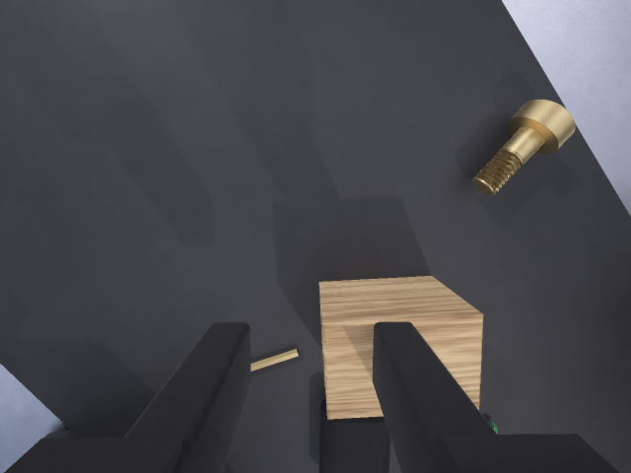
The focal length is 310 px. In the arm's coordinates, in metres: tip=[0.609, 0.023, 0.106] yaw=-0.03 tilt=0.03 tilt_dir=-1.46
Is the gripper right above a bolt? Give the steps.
Bolt: pixel (530, 135)
Spot straight below the gripper: (311, 300)
Gap right in the image: about 0.091 m
Gap up in the image: about 0.079 m
Image right, in the arm's axes = (cos(yaw), sin(yaw)) = (cos(-0.03), sin(-0.03)) = (1.000, -0.030)
Image up, in the arm's axes = (-sin(yaw), cos(yaw)) = (0.030, 1.000)
Move = gap right * image right + gap up * image up = 0.091 * (1.000, -0.030) + 0.079 * (0.030, 1.000) = (0.093, 0.076) m
New position = tip + move = (0.609, 0.023) + (0.093, 0.076) = (0.702, 0.099) m
Distance to move = sqrt(0.093^2 + 0.076^2) = 0.120 m
Lined up (within 0.02 m)? 0.120 >= 0.02, so no
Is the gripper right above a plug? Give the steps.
Plug: pixel (353, 444)
Spot straight below the gripper: (311, 300)
Gap right in the image: about 0.020 m
Gap up in the image: about -0.065 m
Image right, in the arm's axes = (cos(yaw), sin(yaw)) = (cos(-0.03), sin(-0.03)) = (1.000, -0.030)
Image up, in the arm's axes = (-sin(yaw), cos(yaw)) = (0.030, 1.000)
Move = gap right * image right + gap up * image up = 0.020 * (1.000, -0.030) + (-0.065) * (0.030, 1.000) = (0.018, -0.066) m
New position = tip + move = (0.609, 0.023) + (0.018, -0.066) = (0.627, -0.043) m
Distance to move = sqrt(0.018^2 + (-0.066)^2) = 0.068 m
Lined up (within 0.02 m)? 0.068 >= 0.02, so no
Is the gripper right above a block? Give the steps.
Block: pixel (392, 304)
Spot straight below the gripper: (311, 300)
Gap right in the image: about 0.032 m
Gap up in the image: about 0.012 m
Image right, in the arm's axes = (cos(yaw), sin(yaw)) = (cos(-0.03), sin(-0.03)) = (1.000, -0.030)
Image up, in the arm's axes = (-sin(yaw), cos(yaw)) = (0.030, 1.000)
Move = gap right * image right + gap up * image up = 0.032 * (1.000, -0.030) + 0.012 * (0.030, 1.000) = (0.032, 0.011) m
New position = tip + move = (0.609, 0.023) + (0.032, 0.011) = (0.641, 0.034) m
Distance to move = sqrt(0.032^2 + 0.011^2) = 0.034 m
Lined up (within 0.02 m)? 0.034 >= 0.02, so no
